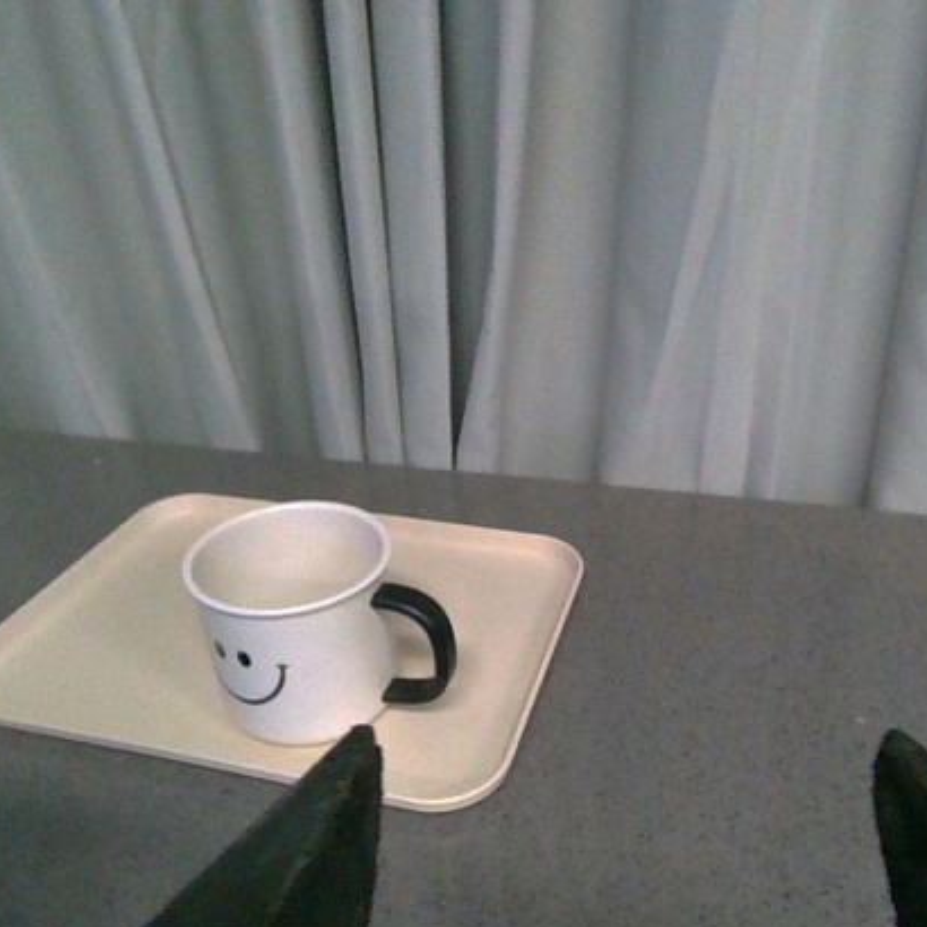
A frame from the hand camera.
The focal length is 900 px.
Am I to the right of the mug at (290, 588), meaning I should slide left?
yes
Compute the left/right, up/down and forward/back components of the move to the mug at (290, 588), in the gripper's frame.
14.6 cm to the left, 17.9 cm down, 31.8 cm forward
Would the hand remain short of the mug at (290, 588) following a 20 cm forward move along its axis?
yes
